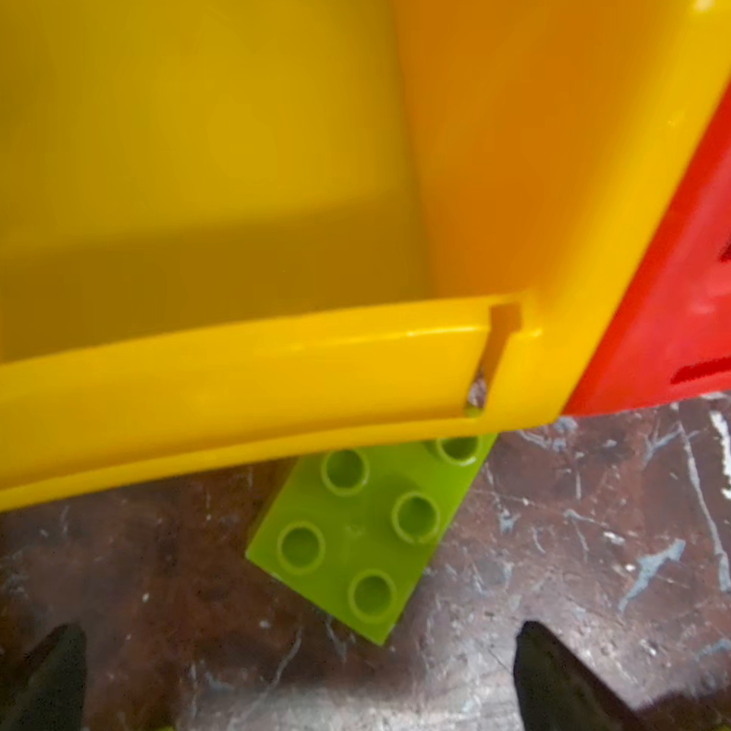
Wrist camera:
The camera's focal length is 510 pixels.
### Would tapping the yellow container at pixel (x=55, y=202) from the left move it closer to the middle of the image?
yes

### Suppose the picture is rotated 270 degrees clockwise. Is the yellow container at pixel (x=55, y=202) then in the top or bottom half?
bottom

